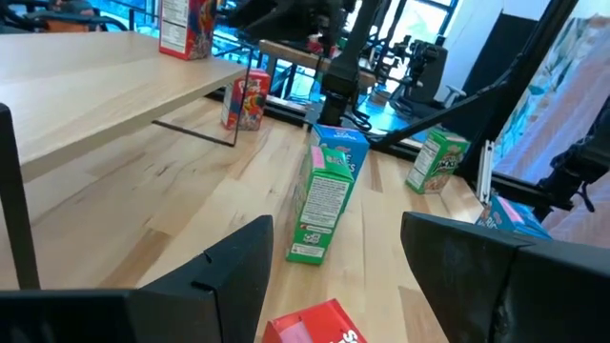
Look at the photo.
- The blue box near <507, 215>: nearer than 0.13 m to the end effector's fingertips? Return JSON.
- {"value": false}
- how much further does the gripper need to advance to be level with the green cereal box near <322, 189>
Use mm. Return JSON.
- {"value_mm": 190}
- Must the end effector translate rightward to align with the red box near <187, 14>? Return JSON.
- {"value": false}
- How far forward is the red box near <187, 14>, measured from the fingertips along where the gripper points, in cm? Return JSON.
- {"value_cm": 34.8}
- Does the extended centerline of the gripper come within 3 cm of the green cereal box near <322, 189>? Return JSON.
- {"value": false}
